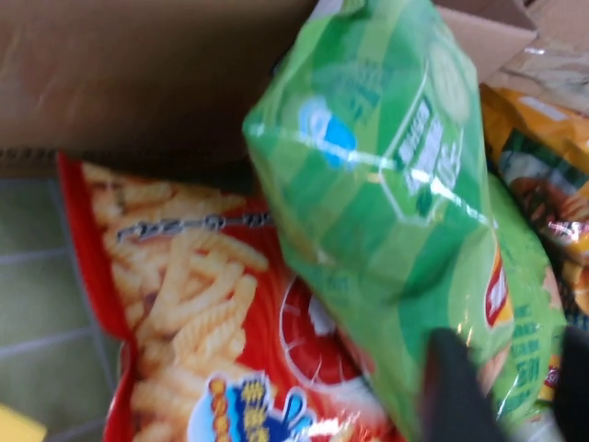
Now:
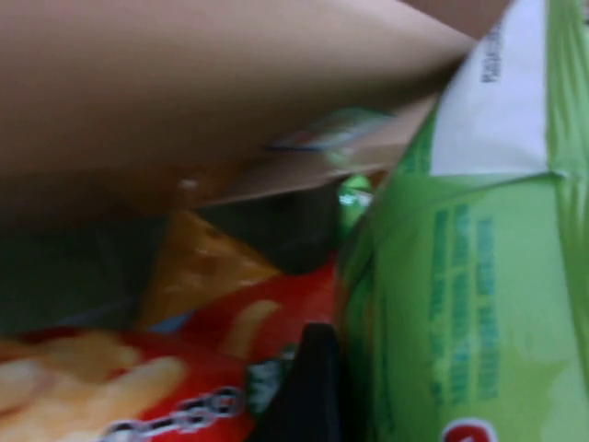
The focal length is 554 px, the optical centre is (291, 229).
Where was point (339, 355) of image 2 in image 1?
on the gripper
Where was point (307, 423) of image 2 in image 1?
on the gripper
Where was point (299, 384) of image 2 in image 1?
on the gripper
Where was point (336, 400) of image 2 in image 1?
on the gripper
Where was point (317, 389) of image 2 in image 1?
on the gripper
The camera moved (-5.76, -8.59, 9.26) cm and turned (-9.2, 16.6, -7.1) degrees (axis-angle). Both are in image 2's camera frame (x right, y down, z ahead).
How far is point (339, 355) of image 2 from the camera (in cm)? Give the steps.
Same point in image 1: it moves with the camera, so can't triangulate
Estimated depth ≈ 9.8 cm
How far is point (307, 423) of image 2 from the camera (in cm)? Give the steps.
Same point in image 1: it moves with the camera, so can't triangulate
Estimated depth ≈ 7.7 cm
